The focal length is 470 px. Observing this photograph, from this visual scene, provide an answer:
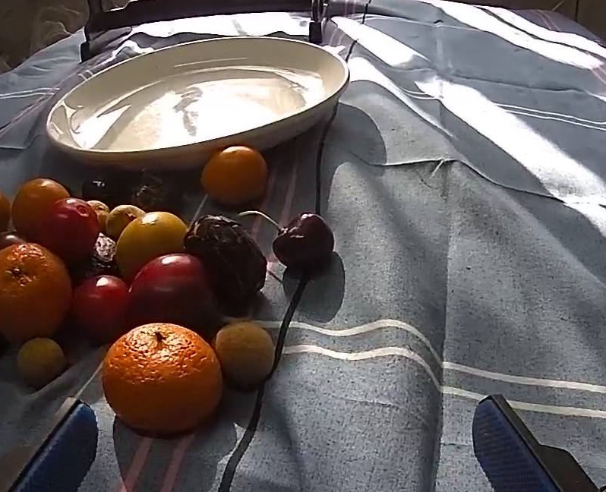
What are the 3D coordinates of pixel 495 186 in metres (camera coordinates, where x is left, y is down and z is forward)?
(-0.123, -0.039, 0.281)

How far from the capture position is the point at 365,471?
0.435 feet

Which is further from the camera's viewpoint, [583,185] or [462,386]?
[583,185]

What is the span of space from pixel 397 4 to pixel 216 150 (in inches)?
24.37

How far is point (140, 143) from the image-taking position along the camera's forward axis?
343mm

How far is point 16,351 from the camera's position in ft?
0.623

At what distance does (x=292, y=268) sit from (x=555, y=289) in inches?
5.24

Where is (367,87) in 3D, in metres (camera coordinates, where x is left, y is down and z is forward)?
(-0.058, -0.141, 0.397)

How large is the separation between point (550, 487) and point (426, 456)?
71mm

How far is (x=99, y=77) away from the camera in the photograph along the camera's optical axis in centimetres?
41.4

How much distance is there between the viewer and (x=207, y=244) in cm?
19.4

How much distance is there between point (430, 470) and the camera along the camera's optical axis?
135 mm

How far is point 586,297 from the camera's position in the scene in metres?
0.200

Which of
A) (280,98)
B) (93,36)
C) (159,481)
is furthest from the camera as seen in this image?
(93,36)

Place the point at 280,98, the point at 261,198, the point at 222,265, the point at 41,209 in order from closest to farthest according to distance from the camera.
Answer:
the point at 222,265 → the point at 41,209 → the point at 261,198 → the point at 280,98

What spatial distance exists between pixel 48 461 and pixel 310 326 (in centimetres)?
13.5

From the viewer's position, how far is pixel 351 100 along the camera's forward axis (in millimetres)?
389

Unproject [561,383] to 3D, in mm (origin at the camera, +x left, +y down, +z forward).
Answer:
(-109, 56, 168)

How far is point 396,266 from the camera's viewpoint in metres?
0.205

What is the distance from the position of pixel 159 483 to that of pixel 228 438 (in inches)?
1.17

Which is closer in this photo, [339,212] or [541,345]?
[541,345]

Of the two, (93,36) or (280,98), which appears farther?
(93,36)

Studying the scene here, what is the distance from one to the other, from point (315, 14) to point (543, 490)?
1.988 ft
